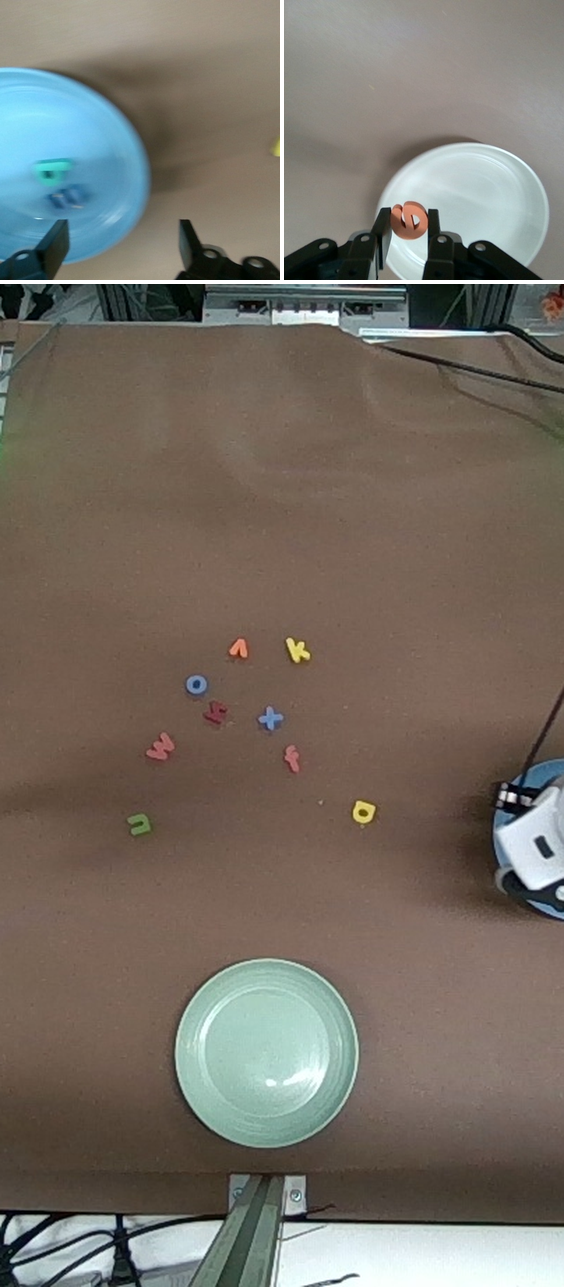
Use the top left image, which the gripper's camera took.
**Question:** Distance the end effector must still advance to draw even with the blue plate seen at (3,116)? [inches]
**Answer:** 1.1 in

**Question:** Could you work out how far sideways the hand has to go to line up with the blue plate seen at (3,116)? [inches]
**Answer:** 4.0 in left

